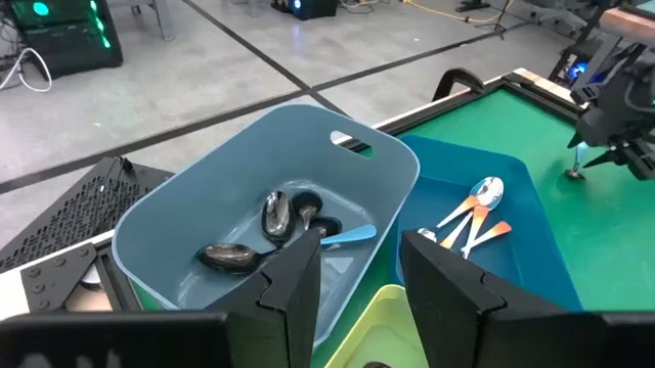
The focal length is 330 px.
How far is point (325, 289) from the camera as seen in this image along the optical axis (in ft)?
1.194

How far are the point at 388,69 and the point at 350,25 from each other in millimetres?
830

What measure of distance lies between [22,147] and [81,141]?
0.233 meters

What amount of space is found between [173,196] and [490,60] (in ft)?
10.642

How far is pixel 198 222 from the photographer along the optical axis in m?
0.334

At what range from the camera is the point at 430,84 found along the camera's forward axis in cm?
244.2

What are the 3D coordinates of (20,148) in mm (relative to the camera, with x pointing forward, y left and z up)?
(1510, 1426, 177)

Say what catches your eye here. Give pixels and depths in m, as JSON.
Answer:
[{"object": "light-blue bin", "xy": [184, 204], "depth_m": 0.308}]

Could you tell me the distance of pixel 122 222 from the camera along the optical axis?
245 millimetres

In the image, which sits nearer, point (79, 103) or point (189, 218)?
point (189, 218)

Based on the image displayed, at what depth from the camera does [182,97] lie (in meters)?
1.943

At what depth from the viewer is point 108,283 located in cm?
32.7

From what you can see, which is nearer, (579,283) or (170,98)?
(579,283)

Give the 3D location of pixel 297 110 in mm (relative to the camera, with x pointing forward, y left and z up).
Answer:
(392, 40, 90)

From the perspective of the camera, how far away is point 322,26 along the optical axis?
9.751ft

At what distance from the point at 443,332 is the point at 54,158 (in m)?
1.918

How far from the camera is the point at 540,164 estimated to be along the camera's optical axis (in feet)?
1.954

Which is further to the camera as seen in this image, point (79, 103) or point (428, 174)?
point (79, 103)
